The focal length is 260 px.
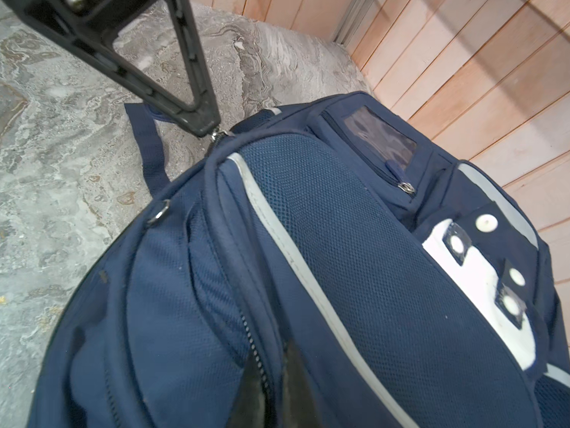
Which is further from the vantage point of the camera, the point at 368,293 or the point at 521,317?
the point at 521,317

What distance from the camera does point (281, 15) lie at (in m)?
0.594

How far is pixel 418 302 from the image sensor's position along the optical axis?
0.511 ft

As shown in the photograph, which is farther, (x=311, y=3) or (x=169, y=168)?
(x=311, y=3)

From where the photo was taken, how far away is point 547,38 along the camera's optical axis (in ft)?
1.258

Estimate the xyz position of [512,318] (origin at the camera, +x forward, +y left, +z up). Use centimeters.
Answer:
(20.1, -16.9, -7.3)

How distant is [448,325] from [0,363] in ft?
0.911

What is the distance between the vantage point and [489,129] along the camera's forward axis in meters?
0.445

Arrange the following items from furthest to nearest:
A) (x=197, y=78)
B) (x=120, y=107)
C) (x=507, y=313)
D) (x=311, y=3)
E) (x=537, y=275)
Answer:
(x=311, y=3), (x=120, y=107), (x=537, y=275), (x=507, y=313), (x=197, y=78)

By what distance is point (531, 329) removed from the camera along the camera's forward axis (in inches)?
8.45

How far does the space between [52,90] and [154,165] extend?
0.128m

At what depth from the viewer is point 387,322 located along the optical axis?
0.448 feet

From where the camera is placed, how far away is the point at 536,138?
0.402m

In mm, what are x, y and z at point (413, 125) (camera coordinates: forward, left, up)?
(547, -266, 175)

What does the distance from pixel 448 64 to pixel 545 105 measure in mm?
167

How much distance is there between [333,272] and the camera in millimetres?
133

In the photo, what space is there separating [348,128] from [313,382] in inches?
8.49

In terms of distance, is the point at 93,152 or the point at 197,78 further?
the point at 93,152

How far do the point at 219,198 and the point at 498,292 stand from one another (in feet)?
0.736

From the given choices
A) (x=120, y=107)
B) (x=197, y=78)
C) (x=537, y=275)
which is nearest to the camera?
(x=197, y=78)

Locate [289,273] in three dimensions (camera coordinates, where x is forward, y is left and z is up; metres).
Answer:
(0.115, -0.002, -0.025)

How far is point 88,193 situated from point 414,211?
0.290m

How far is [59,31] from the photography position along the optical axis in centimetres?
9.1
